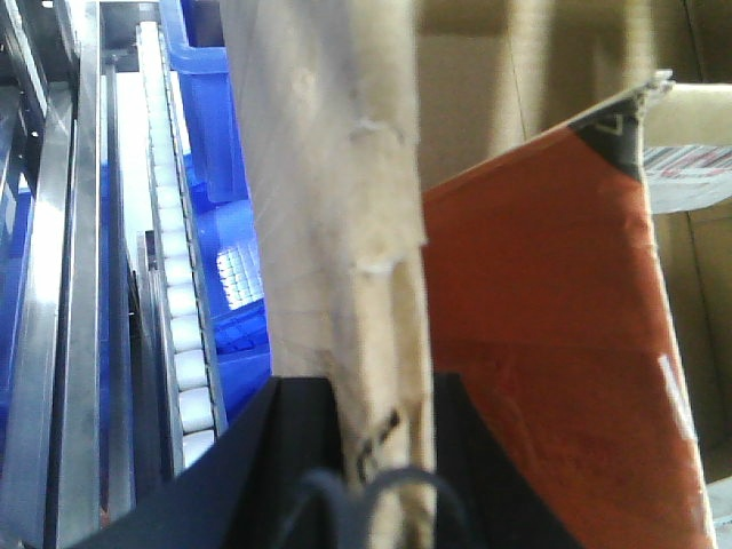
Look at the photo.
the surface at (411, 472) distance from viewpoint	8 cm
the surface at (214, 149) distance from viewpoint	54 cm
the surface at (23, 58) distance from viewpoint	58 cm
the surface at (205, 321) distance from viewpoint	49 cm
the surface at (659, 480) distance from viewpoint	14 cm
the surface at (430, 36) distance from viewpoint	31 cm
